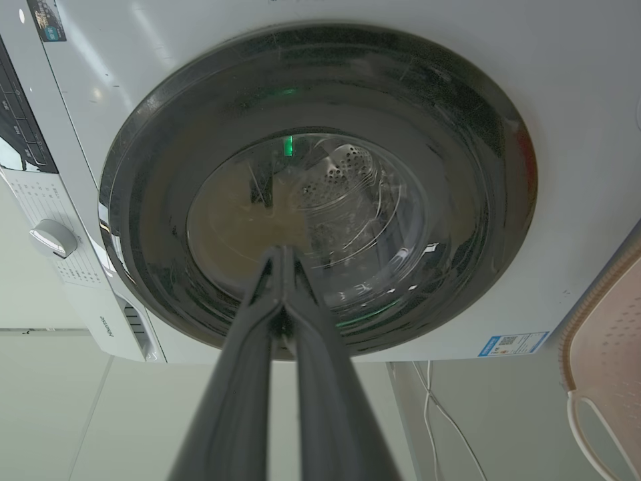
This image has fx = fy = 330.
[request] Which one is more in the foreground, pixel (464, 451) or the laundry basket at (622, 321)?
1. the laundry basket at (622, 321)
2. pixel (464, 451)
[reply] 1
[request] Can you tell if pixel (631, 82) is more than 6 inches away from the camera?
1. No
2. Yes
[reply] 2
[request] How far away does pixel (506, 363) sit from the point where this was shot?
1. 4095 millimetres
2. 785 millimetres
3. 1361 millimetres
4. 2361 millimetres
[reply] 2
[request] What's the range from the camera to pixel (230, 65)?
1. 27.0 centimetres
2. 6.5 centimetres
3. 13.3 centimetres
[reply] 1
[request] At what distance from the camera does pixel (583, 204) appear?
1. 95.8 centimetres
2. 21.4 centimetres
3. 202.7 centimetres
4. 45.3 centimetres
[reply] 4
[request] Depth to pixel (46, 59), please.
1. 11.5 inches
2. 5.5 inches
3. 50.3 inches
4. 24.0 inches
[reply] 1
